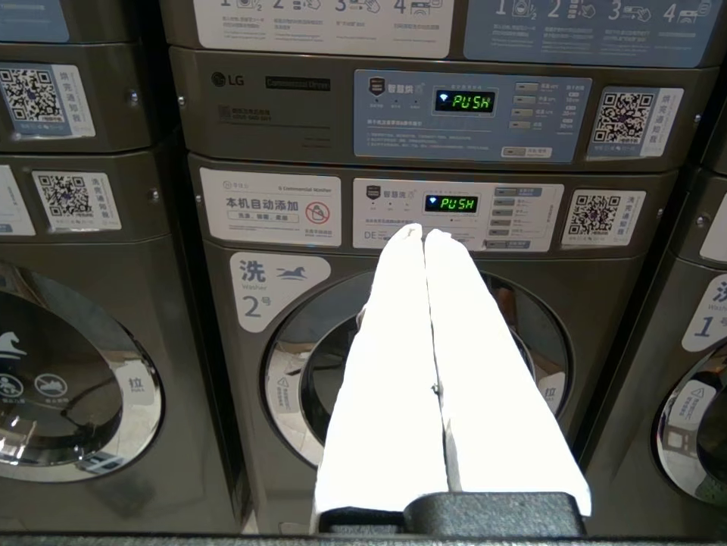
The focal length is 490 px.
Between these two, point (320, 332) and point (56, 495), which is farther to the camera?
point (56, 495)

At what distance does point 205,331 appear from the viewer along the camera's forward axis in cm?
89.8

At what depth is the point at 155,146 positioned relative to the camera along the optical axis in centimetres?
68.7

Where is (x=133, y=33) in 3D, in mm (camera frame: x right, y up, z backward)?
(-278, 289, -607)

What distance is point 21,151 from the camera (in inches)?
25.91

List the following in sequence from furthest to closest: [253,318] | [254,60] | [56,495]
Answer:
[56,495] → [253,318] → [254,60]

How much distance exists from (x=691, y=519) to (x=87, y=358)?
1.243 meters

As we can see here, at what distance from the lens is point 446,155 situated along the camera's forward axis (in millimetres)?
634

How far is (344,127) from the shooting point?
61.9 centimetres

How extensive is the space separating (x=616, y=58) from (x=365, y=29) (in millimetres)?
294

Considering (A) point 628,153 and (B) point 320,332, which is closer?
(A) point 628,153

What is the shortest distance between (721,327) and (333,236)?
0.624 m

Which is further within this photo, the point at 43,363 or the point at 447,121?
the point at 43,363

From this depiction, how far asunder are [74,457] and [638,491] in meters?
1.149

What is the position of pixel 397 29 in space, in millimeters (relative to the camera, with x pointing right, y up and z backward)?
(38, 272, -556)

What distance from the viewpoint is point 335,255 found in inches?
28.58

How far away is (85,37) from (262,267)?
0.355 meters

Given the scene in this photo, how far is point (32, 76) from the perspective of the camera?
1.994 ft

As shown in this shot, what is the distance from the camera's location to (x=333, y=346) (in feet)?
2.751

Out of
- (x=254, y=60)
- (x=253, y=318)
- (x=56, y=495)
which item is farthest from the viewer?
(x=56, y=495)

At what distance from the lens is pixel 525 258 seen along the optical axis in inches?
28.45

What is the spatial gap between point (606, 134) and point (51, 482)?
1220mm

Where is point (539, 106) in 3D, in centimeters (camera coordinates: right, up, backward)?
(21.5, 20.3, -60.0)
